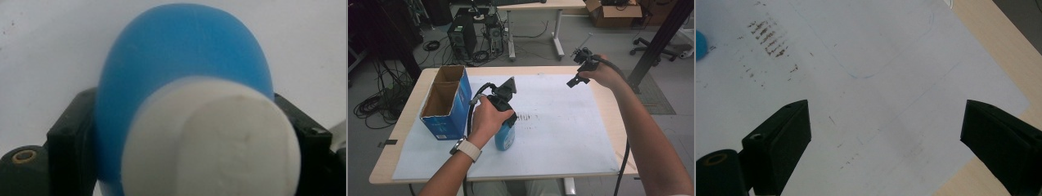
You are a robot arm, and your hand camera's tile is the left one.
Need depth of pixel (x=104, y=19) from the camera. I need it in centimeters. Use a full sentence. In camera coordinates, pixel (x=104, y=19) has a depth of 22 centimeters.
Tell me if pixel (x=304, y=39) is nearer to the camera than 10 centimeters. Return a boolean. False
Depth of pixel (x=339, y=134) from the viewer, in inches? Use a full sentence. In this image, the depth of pixel (x=339, y=134) is roughly 16 inches.
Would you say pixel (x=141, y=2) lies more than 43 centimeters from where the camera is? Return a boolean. False
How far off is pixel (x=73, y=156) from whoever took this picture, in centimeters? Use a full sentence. In camera coordinates, pixel (x=73, y=156) has a depth of 7 centimeters.
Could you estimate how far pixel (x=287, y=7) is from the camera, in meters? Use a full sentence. The distance from the camera to pixel (x=287, y=7) is 0.24 meters.
